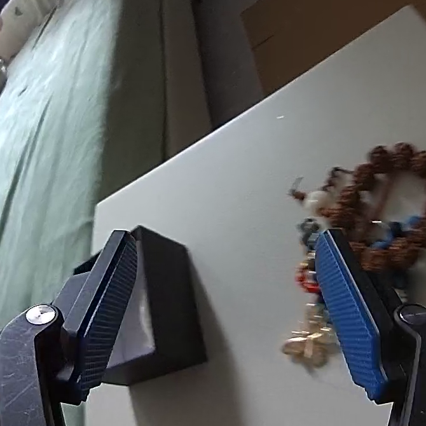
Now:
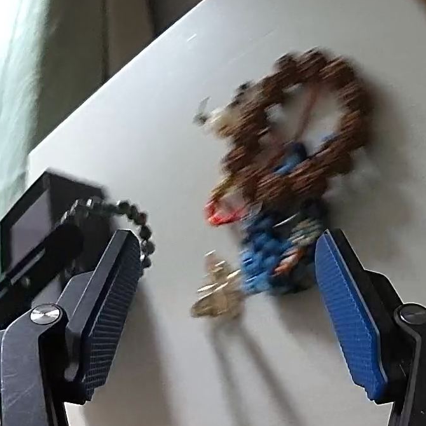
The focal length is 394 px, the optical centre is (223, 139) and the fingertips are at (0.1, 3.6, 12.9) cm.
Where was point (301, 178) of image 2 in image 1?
[399, 253]
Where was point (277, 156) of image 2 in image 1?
[365, 232]
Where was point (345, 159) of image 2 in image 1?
out of view
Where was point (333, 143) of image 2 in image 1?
[424, 223]
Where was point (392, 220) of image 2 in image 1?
out of view
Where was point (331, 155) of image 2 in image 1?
[423, 233]
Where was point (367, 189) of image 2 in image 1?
out of view
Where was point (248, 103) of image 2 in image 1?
[345, 187]
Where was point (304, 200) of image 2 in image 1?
[396, 270]
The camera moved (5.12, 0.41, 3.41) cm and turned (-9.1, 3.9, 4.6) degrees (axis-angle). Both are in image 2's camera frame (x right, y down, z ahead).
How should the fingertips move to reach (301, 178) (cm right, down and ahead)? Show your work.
Same point in image 1: (399, 253)
Lens distortion: too large to triangulate
Estimated depth ≈ 18.6 cm
Right of the camera = (x - centre x) * depth / focal length = (301 - 223) * 18.6 / 394 = 3.7 cm
Down from the camera = (y - centre y) * depth / focal length = (178 - 139) * 18.6 / 394 = 1.8 cm
From the fingertips = (right, down, depth) - fingertips = (3.7, 1.8, 18.6) - (0.1, 3.6, 12.9) = (3.6, -1.8, 5.7) cm
Between the fingers? no
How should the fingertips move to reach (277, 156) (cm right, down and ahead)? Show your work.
Same point in image 1: (365, 232)
Lens distortion: too large to triangulate
Estimated depth ≈ 21.6 cm
Right of the camera = (x - centre x) * depth / focal length = (277 - 223) * 21.6 / 394 = 3.0 cm
Down from the camera = (y - centre y) * depth / focal length = (156 - 139) * 21.6 / 394 = 0.9 cm
From the fingertips = (right, down, depth) - fingertips = (3.0, 0.9, 21.6) - (0.1, 3.6, 12.9) = (2.9, -2.7, 8.7) cm
Between the fingers? no
